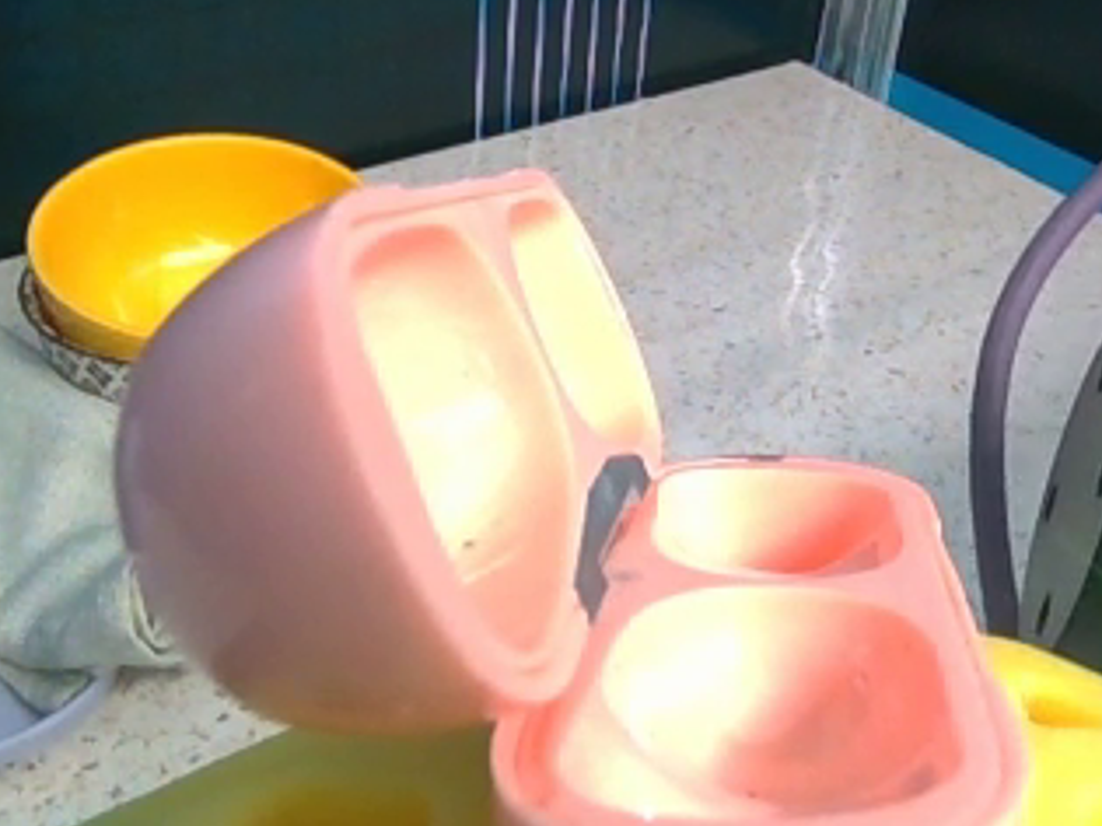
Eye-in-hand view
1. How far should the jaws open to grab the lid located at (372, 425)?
25 mm or so.
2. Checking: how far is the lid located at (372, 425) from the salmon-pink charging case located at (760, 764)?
My estimate is 26 mm.
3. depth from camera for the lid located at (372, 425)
The camera is 57 mm from the lid located at (372, 425).
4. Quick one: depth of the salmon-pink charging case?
About 66 mm from the camera.
